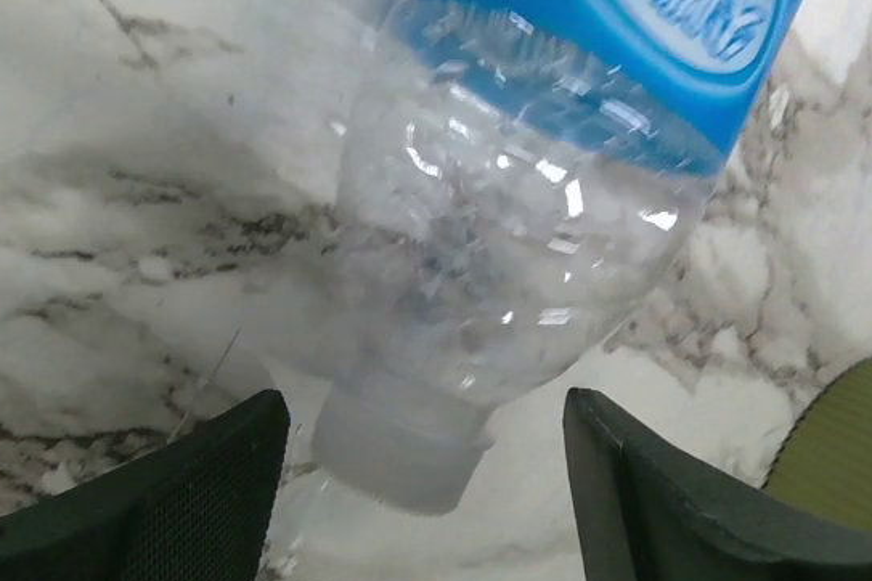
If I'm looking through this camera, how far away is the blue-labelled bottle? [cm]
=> 9.7 cm or so.
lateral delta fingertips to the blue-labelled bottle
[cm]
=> It's 2.5 cm to the right.
